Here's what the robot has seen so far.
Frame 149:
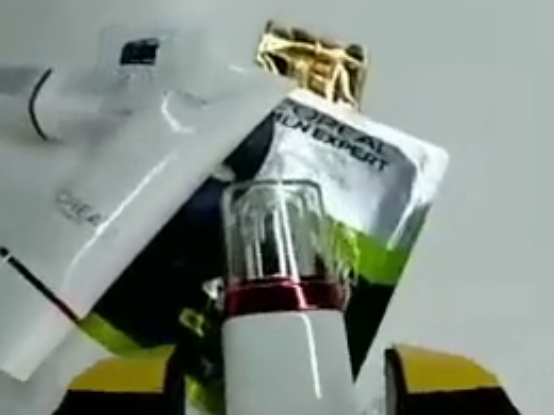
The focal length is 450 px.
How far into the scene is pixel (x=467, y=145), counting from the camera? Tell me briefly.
Roughly 23.1 cm from the viewpoint.
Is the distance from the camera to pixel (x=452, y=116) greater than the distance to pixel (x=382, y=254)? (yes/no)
yes
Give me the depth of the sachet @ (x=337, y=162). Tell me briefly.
Around 21.2 cm.
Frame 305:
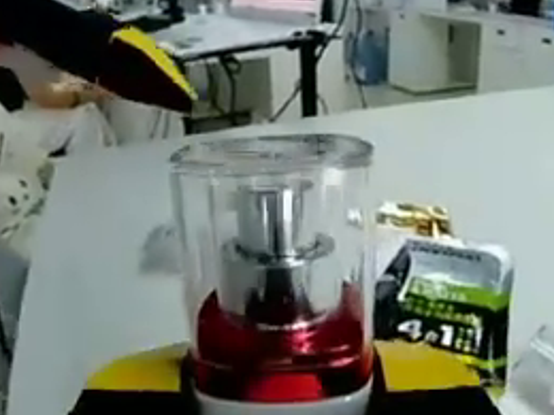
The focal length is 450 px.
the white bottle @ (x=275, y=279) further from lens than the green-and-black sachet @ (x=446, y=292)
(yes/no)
no
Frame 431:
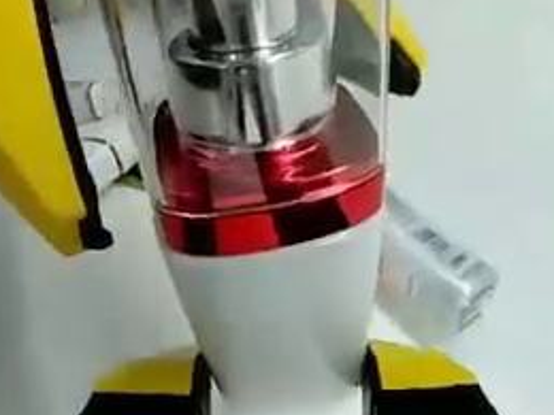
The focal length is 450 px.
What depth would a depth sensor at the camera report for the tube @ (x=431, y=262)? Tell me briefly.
Somewhere near 17.7 cm.
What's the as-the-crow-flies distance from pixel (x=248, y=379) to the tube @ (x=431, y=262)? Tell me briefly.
Roughly 10.8 cm.
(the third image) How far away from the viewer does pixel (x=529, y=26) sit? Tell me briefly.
Close to 44.8 cm.
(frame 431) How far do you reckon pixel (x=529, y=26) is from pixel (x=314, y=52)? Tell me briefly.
Around 52.5 cm, point to point.
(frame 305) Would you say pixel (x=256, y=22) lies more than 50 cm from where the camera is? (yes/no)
yes
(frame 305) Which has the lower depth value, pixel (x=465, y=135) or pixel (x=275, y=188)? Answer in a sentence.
The closer one is pixel (x=275, y=188).
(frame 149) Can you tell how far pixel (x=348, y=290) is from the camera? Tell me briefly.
About 18.2 cm from the camera.
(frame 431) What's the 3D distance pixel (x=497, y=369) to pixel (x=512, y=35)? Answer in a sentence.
It's about 40.8 cm.
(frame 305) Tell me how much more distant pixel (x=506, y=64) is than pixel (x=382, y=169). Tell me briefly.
Close to 204.5 cm.
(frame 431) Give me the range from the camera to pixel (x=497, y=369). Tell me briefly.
16.5 cm.
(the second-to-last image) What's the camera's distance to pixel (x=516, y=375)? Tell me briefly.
Somewhere near 22.1 cm.
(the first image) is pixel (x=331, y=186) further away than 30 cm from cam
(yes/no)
no
